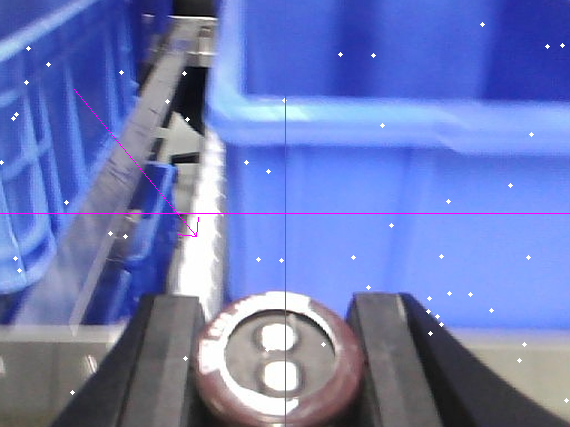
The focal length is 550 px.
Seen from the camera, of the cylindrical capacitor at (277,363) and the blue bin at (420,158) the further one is the blue bin.
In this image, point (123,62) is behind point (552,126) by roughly 13.5 inches.
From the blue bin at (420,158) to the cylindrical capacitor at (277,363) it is 8.0 inches.
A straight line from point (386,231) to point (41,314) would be 8.9 inches long.
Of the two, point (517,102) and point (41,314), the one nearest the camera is point (41,314).
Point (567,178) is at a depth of 11.6 inches.
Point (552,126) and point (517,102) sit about 14.8 inches from each other.
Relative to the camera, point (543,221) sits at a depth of 12.2 inches.
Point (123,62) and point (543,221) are 18.7 inches apart.
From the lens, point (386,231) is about 12.1 inches away.
